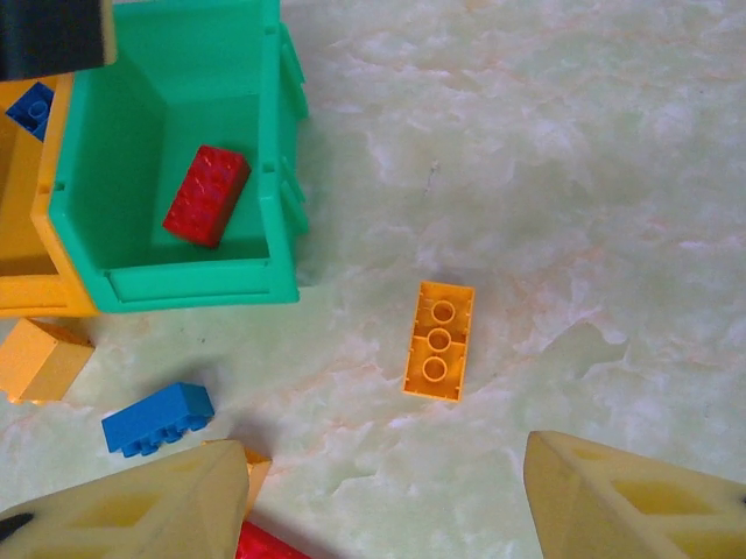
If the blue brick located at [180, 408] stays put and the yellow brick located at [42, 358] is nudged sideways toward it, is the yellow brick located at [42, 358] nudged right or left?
right
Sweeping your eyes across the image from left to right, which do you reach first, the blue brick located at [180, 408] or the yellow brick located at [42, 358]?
the yellow brick
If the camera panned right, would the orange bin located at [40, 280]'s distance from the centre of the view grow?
yes
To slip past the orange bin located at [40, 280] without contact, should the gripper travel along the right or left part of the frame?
right
